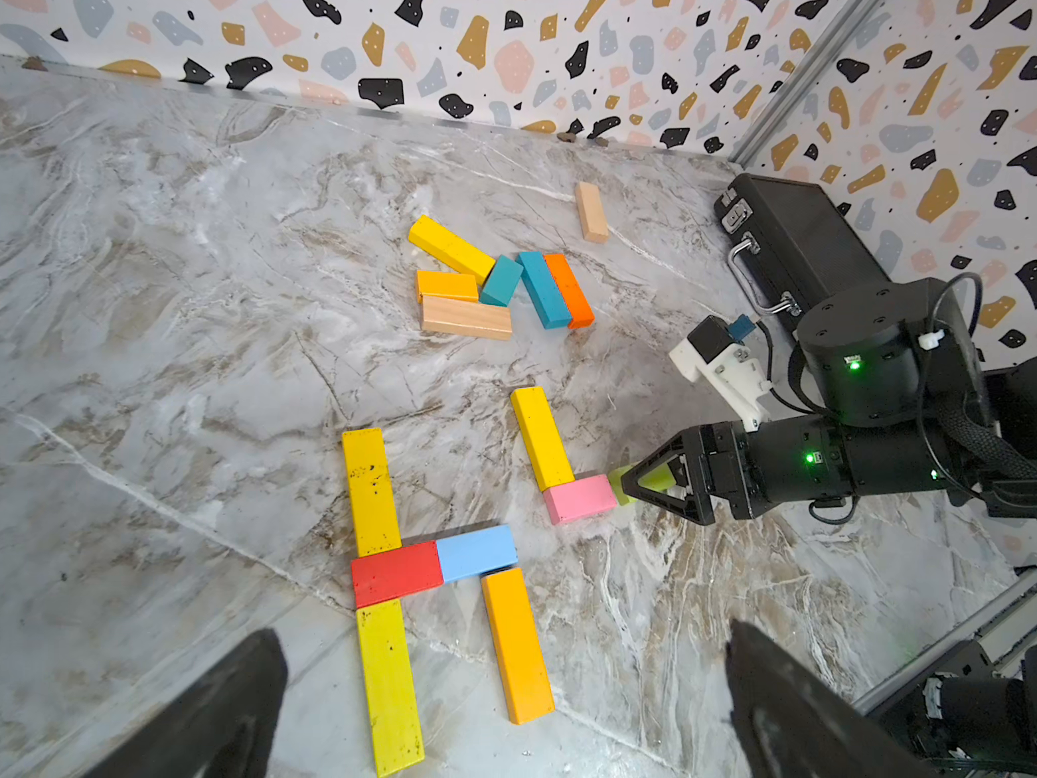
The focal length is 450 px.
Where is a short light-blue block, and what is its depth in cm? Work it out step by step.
Location: (478, 552)
Endpoints: (440, 562), (513, 543)
Size in pixels = sqrt((513 - 440)^2 + (562 - 543)^2) = 75 px
Real size ≈ 5.7 cm
Distance = focal length * real size / size in pixels = 450 * 5.7 / 75 = 34.2 cm
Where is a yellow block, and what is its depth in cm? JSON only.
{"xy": [526, 682], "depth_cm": 30.6}
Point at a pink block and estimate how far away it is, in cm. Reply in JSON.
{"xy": [575, 500], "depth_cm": 38.0}
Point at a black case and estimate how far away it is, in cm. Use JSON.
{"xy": [814, 259], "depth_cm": 60.4}
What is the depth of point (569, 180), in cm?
61.6
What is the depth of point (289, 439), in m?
0.34
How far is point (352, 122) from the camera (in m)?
0.53
